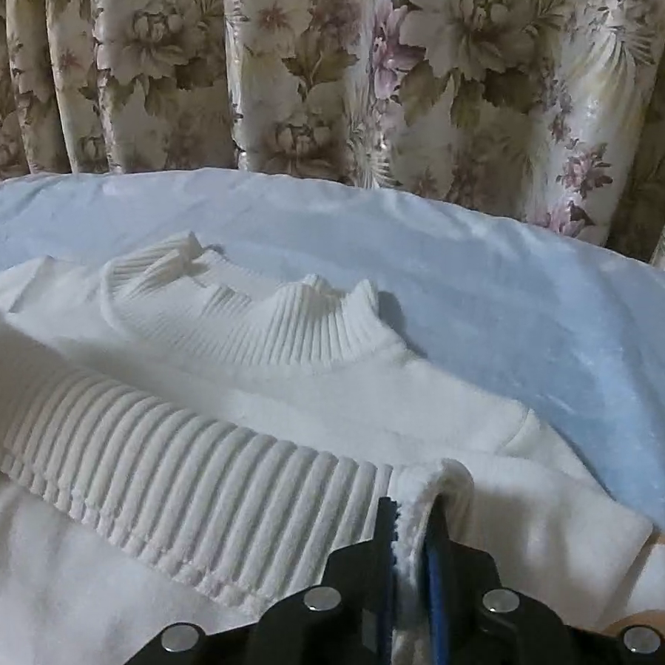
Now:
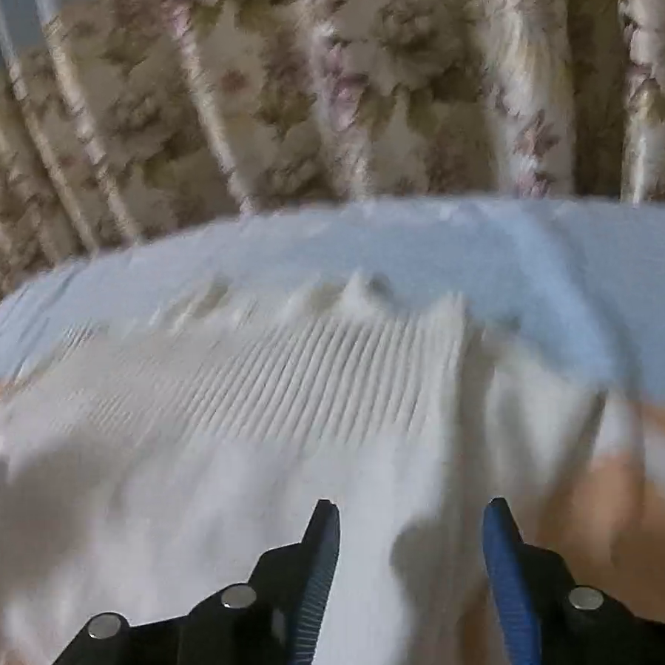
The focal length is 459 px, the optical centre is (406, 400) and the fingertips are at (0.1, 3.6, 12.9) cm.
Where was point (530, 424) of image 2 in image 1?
[574, 557]
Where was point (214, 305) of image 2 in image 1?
[182, 272]
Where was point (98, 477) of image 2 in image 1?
out of view
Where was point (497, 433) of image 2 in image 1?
[543, 562]
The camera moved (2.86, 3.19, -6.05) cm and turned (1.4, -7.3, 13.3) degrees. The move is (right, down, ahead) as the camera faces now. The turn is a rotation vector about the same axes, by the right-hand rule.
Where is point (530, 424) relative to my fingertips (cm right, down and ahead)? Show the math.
Same point in image 1: (574, 557)
Lens distortion: large, but it has little effect on this depth
With the camera's turn undone = (574, 557) rotated by (-1.4, 7.3, -13.3) degrees = (681, 527)
Disparity in x = 681 - 530 = 151 px
Pixels from centre = 681 - 406 = 275 px
Depth = (focal length * move right - pixels from centre * move ahead) / disparity = (459 * 2.86 - 275 * (-6.05)) / 151 = (1312.74 - (-1663.75)) / 151 = 2976.49 / 151 = 19.7 cm
Right of the camera: about 5.5 cm
Down from the camera: about 1.1 cm
From the fingertips = (right, down, depth) - fingertips = (5.5, 1.1, 19.7) - (0.1, 3.6, 12.9) = (5.4, -2.5, 6.8) cm
Would closing now pinch that exact spot? no
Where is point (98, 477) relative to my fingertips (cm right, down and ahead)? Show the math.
Same point in image 1: out of view, so can't triangulate
Depth: about 20.7 cm
Right of the camera: about -16.8 cm
Down from the camera: about 4.2 cm
From the fingertips = (right, down, depth) - fingertips = (-16.8, 4.2, 20.7) - (0.1, 3.6, 12.9) = (-16.9, 0.6, 7.8) cm
Would closing now pinch that exact spot? no
